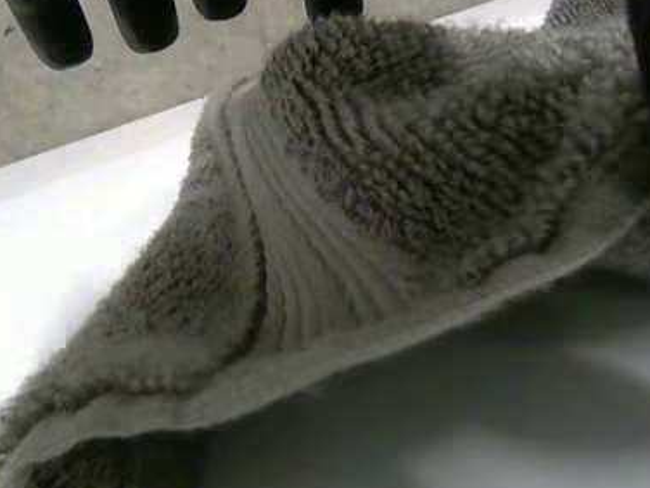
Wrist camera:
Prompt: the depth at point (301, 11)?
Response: It's 61.9 centimetres away.

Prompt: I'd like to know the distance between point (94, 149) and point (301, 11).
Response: The distance is about 22.9 centimetres.

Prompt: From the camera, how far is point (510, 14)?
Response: Close to 61.2 centimetres.

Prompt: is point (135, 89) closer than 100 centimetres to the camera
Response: yes

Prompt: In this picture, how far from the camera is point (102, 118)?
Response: Its depth is about 58.4 centimetres.

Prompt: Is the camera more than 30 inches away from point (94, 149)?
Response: no

